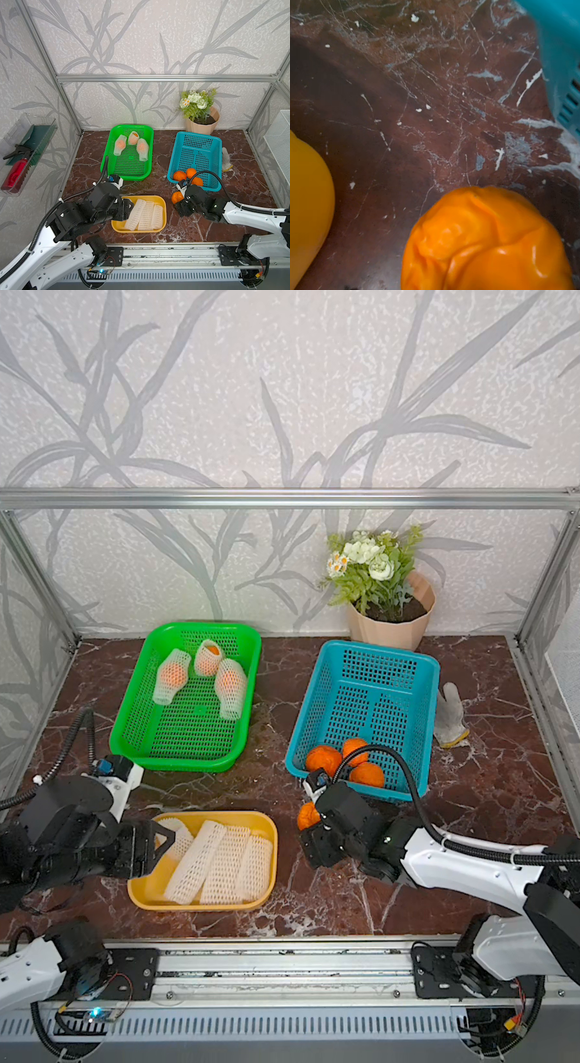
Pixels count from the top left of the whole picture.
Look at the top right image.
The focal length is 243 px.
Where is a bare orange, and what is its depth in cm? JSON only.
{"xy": [487, 272], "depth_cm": 8.1}
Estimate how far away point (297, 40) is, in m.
0.176
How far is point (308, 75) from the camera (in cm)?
16.8
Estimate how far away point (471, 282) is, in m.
0.081
